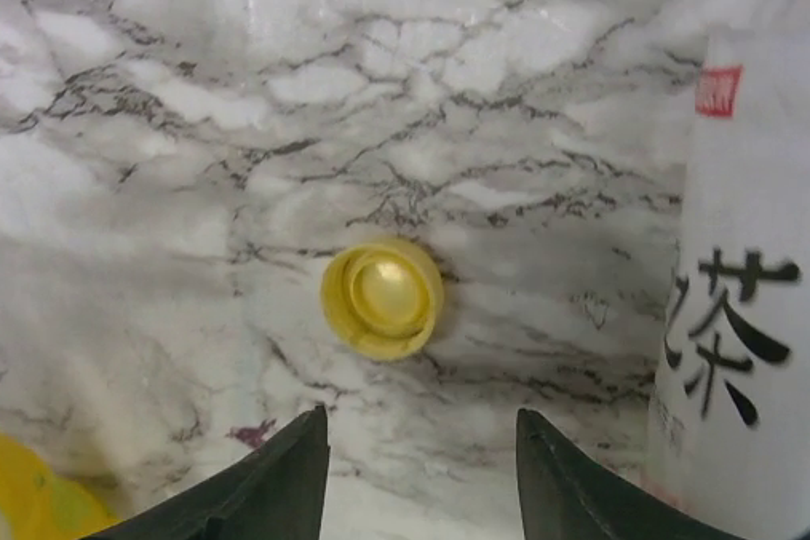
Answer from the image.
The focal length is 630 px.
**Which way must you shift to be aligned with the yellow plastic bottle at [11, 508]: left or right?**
Left, that's it.

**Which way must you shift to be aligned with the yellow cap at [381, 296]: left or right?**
Left, that's it.

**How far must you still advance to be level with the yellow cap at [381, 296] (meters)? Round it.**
Approximately 0.03 meters.

